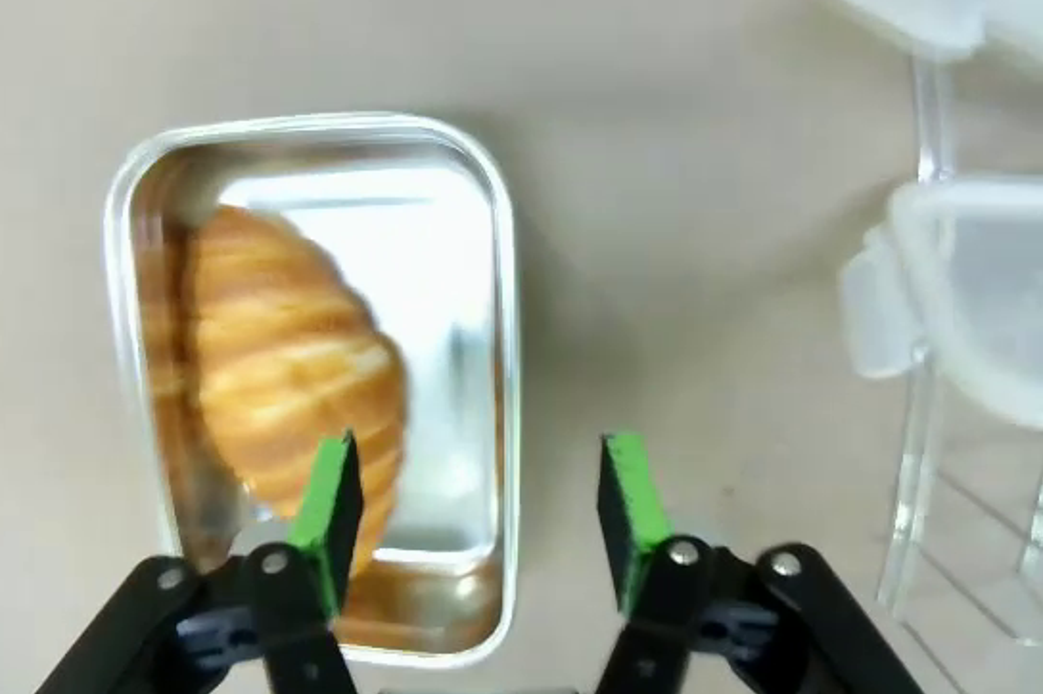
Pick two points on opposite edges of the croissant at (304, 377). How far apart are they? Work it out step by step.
Real size ≈ 7.1 cm
Opposite edges: (216, 445), (374, 325)
Size in the image = √((374 − 216)² + (445 − 325)²) = 198 px
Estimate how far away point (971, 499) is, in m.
0.222
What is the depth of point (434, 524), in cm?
26.5
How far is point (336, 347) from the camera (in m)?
0.230
